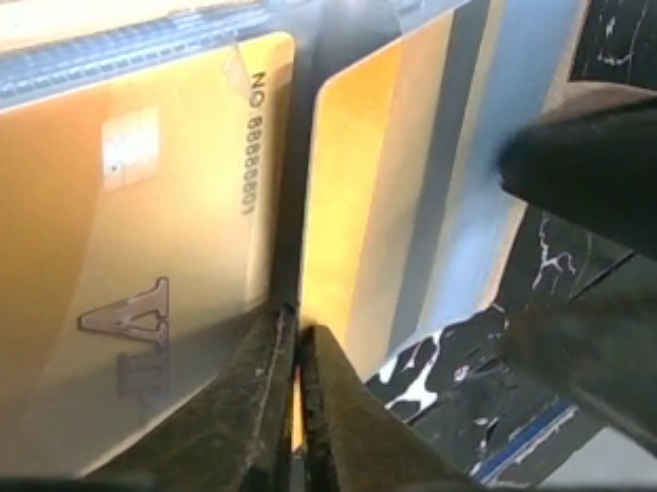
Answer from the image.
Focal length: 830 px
<question>please estimate depth for the spot at 355,144
Use millimetres. A rough figure will do. Just the number.</question>
<answer>138</answer>
<question>Judging by depth only, is the spot at 372,332 nearer to the viewer than the spot at 241,210? (Y/N)</question>
<answer>N</answer>
<question>How far into the scene is the spot at 632,294, counting from the camera in millimetres? A rough figure will do. Just the number.</question>
<answer>128</answer>
<question>Compared to the spot at 142,102, how much farther from the lens is the spot at 516,102 in millimetres? A rough figure will do. Just the number.</question>
<answer>61</answer>
<question>Does the spot at 493,146 sit beyond the 100 mm mark from the camera? (Y/N)</question>
<answer>Y</answer>
